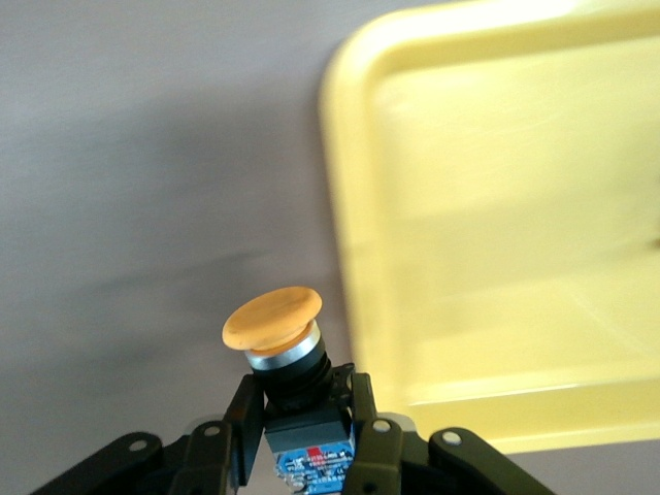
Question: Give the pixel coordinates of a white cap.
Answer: I don't see any white cap in this image.

Question: Measure pixel (599, 441) to pixel (435, 110), straight line. Measure in cm.
Answer: 23.6 centimetres.

Question: Where in the image can you see the orange-yellow cap?
Answer: (272, 318)

